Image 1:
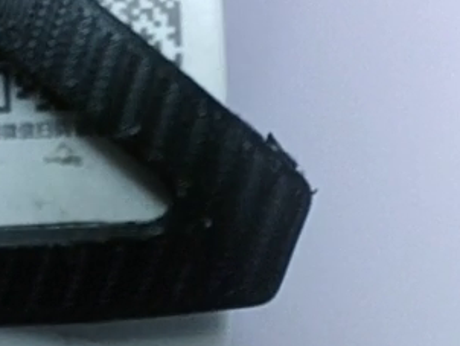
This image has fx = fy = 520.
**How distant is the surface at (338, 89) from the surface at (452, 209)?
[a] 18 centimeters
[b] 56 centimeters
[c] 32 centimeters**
[a] 18 centimeters

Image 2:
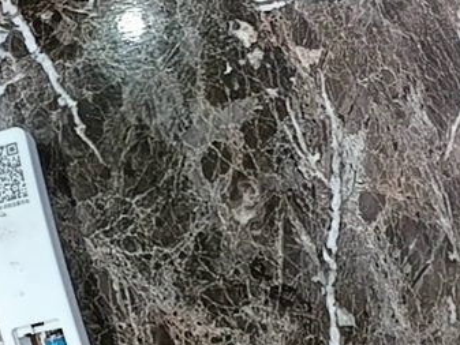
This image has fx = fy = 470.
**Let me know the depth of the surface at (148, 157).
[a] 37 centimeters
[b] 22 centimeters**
[b] 22 centimeters

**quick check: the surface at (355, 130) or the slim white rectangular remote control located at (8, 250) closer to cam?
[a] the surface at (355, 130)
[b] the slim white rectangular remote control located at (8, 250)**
[b] the slim white rectangular remote control located at (8, 250)

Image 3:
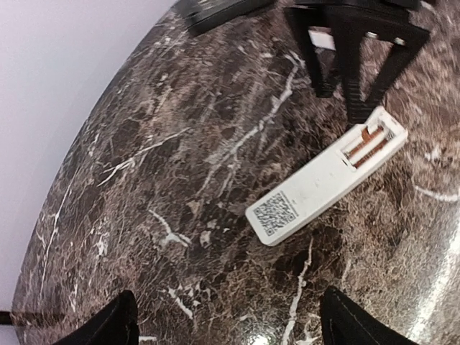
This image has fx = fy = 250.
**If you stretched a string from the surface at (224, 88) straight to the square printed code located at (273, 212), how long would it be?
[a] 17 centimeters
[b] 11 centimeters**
[a] 17 centimeters

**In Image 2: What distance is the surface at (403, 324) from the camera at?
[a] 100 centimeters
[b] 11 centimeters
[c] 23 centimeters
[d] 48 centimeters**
[c] 23 centimeters

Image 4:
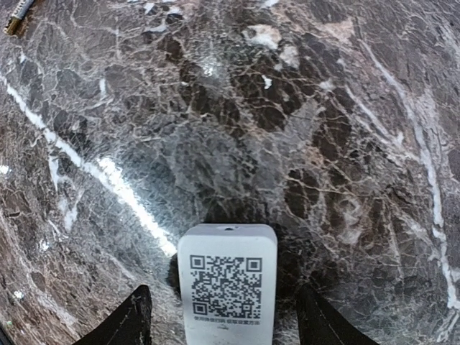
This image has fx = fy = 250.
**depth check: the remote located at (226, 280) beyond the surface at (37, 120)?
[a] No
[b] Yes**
[a] No

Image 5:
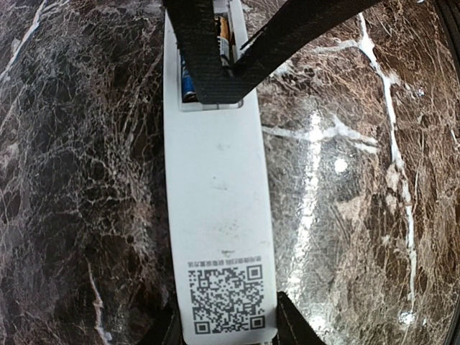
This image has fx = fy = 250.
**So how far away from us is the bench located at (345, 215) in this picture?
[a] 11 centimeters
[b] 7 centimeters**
[a] 11 centimeters

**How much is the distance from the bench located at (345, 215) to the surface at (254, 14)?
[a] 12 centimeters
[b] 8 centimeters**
[a] 12 centimeters

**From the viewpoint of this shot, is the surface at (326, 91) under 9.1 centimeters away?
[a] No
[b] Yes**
[a] No

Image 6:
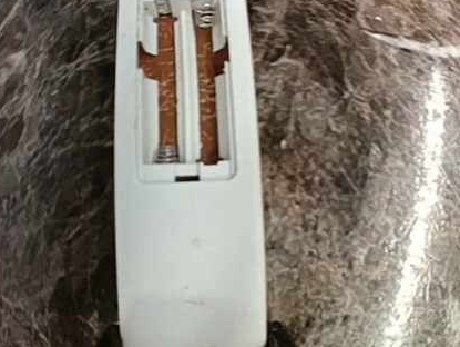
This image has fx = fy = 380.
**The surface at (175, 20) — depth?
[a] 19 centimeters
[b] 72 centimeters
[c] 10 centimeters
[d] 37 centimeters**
[c] 10 centimeters

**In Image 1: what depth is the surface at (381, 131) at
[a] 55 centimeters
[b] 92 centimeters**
[a] 55 centimeters

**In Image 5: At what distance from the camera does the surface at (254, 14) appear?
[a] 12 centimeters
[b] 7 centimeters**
[a] 12 centimeters

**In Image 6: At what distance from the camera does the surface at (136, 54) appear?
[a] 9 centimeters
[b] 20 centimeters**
[a] 9 centimeters

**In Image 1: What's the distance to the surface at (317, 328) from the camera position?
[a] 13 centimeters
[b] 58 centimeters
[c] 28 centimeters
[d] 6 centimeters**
[b] 58 centimeters

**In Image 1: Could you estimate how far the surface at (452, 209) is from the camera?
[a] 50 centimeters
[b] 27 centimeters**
[a] 50 centimeters

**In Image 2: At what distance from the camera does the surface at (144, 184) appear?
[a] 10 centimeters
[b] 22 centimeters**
[b] 22 centimeters

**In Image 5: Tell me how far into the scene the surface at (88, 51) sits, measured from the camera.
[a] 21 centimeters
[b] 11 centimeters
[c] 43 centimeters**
[b] 11 centimeters

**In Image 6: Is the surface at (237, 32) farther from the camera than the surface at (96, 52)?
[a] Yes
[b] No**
[b] No

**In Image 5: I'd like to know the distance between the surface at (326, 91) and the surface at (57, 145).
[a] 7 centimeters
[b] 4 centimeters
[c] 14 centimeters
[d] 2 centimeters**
[c] 14 centimeters

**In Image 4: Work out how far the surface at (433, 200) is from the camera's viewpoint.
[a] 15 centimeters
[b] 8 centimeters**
[b] 8 centimeters

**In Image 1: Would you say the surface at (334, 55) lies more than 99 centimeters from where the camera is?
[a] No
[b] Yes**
[a] No

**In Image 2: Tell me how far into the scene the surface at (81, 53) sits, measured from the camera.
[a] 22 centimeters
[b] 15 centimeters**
[a] 22 centimeters

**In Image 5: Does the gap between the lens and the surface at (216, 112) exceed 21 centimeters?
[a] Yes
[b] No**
[b] No

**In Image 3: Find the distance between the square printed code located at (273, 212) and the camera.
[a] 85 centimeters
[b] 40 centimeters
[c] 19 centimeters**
[c] 19 centimeters

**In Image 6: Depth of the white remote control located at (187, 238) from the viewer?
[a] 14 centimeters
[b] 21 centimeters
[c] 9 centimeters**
[c] 9 centimeters

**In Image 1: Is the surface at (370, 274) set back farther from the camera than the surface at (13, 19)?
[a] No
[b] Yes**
[b] Yes

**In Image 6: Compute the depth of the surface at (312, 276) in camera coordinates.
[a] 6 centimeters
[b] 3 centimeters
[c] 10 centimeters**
[c] 10 centimeters

